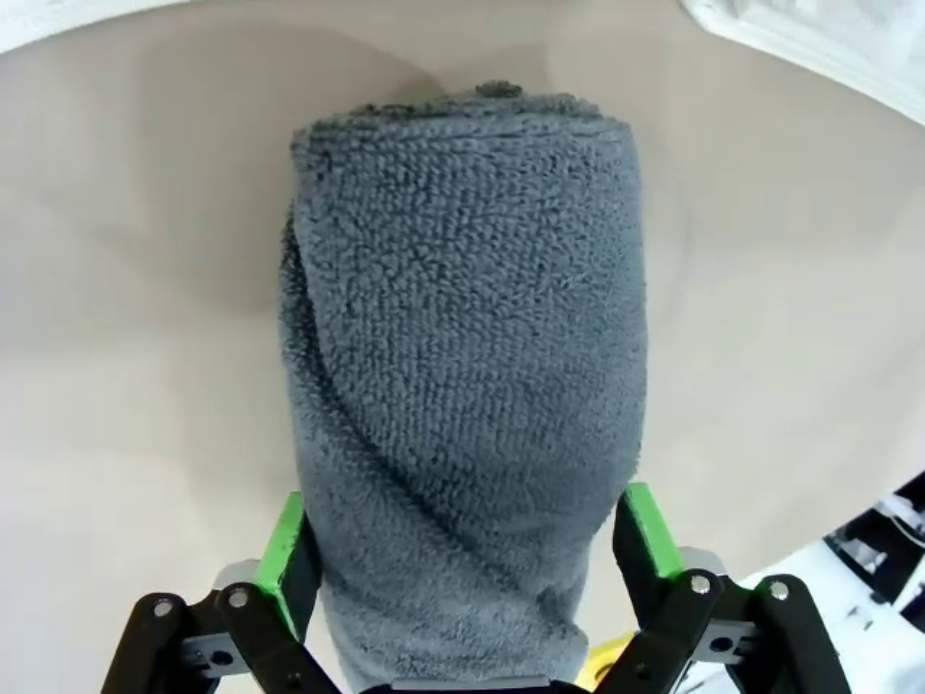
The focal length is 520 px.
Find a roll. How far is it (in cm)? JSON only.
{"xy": [463, 392], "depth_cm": 9.3}
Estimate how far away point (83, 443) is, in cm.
14.6
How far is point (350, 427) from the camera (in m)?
0.097
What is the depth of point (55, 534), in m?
0.153
